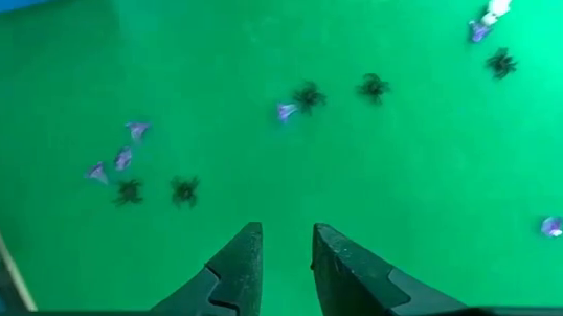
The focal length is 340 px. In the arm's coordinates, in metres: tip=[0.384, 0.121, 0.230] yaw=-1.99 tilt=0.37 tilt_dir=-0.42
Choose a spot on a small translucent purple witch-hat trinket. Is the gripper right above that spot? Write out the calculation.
Small translucent purple witch-hat trinket: pixel (95, 174)
Where the gripper would land: (273, 206)
Gap right in the image ≈ -0.172 m
Gap up in the image ≈ 0.033 m
Image right, in the arm's axes = (cos(yaw), sin(yaw)) = (cos(-1.99), sin(-1.99)) = (-0.407, -0.913)
Image up, in the arm's axes = (-sin(yaw), cos(yaw)) = (0.913, -0.407)
Move = gap right · image right + gap up · image up = -0.172 · (-0.407, -0.913) + 0.033 · (0.913, -0.407) = (0.100, 0.144) m
Goal = tip + move = (0.384, 0.121) + (0.100, 0.144) = (0.484, 0.265) m
Length of the move = √(0.100² + 0.144²) = 0.175 m
Lined up (within 0.02 m)? 0.175 ≥ 0.02, so no
